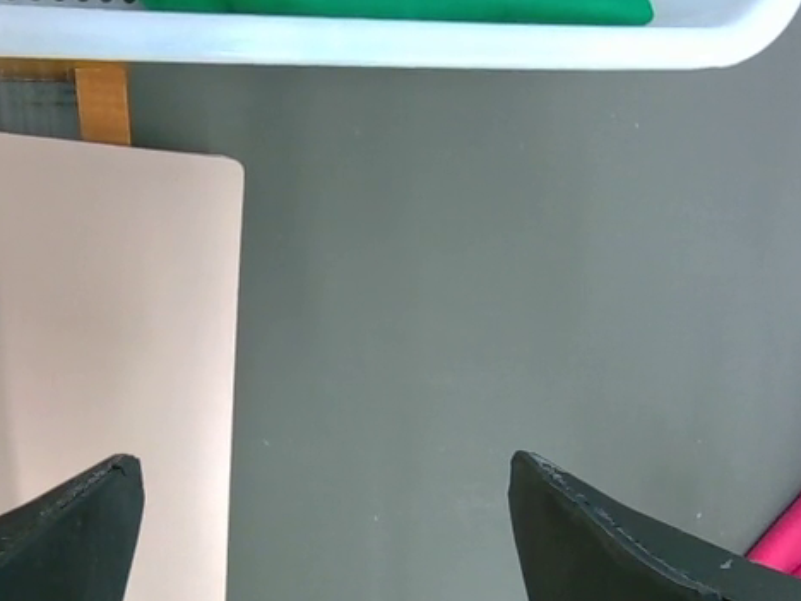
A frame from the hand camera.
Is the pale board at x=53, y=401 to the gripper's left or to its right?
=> left
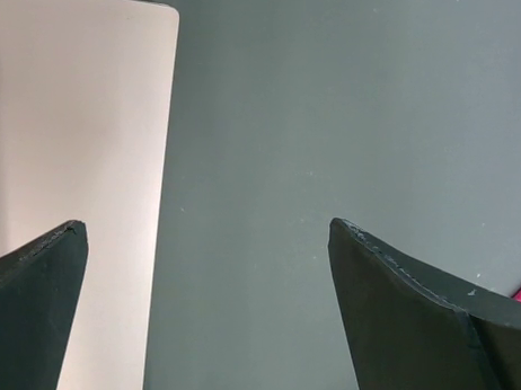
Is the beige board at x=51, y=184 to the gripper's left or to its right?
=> left
